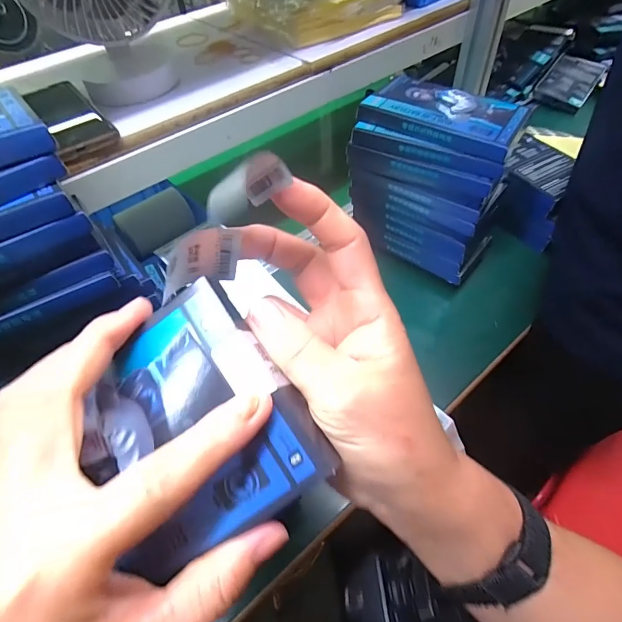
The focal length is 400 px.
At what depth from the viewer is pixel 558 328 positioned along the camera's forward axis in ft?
1.39

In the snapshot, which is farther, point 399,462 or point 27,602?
point 399,462

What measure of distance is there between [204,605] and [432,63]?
1050 millimetres

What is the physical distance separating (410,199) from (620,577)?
1.246 ft

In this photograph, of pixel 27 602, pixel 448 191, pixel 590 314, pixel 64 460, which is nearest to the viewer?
pixel 27 602

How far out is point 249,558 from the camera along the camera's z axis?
15.0cm

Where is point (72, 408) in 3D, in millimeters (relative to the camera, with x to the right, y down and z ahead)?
(-86, 35, 144)

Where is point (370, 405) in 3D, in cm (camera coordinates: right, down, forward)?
(2.3, 3.7, 15.8)

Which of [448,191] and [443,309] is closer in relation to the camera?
[448,191]

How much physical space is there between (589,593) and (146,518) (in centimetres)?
21.8

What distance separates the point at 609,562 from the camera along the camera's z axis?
0.21 meters

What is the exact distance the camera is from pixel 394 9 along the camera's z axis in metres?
0.52

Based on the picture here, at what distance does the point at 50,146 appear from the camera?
25.8cm

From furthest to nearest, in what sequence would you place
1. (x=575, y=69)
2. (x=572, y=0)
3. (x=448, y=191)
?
(x=572, y=0), (x=575, y=69), (x=448, y=191)

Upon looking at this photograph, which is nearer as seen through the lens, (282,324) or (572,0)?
(282,324)

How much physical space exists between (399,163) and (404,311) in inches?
8.60

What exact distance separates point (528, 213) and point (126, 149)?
503 mm

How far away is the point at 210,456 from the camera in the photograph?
138 millimetres

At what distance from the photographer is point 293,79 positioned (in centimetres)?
46.2

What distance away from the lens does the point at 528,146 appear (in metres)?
0.58

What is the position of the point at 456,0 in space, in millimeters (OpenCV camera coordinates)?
(200, -429, 555)

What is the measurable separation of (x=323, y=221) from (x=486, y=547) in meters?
0.17

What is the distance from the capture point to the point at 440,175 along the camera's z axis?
0.43 meters
